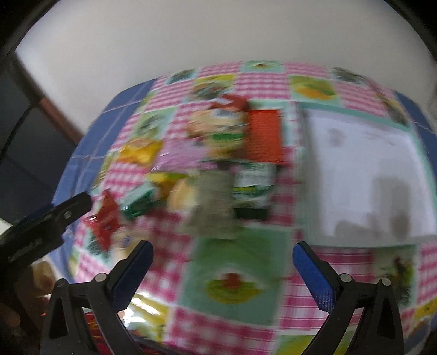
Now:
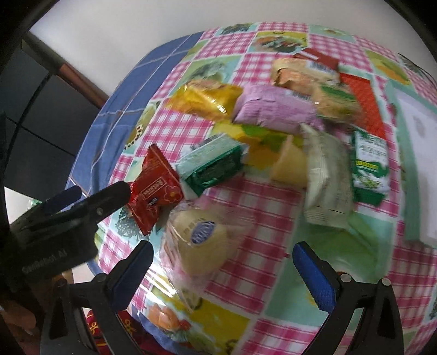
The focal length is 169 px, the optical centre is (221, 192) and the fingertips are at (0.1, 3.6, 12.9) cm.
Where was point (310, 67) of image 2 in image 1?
[215, 115]
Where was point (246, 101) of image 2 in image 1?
[160, 156]
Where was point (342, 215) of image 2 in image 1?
[224, 229]
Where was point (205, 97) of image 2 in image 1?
[137, 154]
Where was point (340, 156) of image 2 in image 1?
[219, 187]
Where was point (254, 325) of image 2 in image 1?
[172, 312]
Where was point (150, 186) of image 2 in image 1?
[106, 217]
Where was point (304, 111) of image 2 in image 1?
[199, 158]
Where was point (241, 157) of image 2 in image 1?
[151, 197]
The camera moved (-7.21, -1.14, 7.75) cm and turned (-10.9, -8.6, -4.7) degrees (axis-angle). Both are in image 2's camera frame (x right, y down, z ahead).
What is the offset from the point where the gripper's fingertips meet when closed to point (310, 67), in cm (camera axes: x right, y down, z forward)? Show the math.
In image 1: (215, 115)
Lens distortion: too large to triangulate
Estimated depth ≈ 14.2 cm
Right of the camera ≈ 10.9 cm
Down from the camera ≈ -15.4 cm
From the fingertips = (right, down, depth) − fingertips = (10.9, -15.4, 14.2) − (0.1, 3.6, 12.9) = (10.8, -19.0, 1.3) cm
Between the fingers? no
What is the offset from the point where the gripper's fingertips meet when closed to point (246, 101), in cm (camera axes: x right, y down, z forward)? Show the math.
In image 1: (160, 156)
Lens distortion: too large to triangulate
Estimated depth ≈ 14.9 cm
Right of the camera ≈ 2.5 cm
Down from the camera ≈ -9.1 cm
From the fingertips = (right, down, depth) − fingertips = (2.5, -9.1, 14.9) − (0.1, 3.6, 12.9) = (2.4, -12.7, 2.0) cm
Between the fingers? no
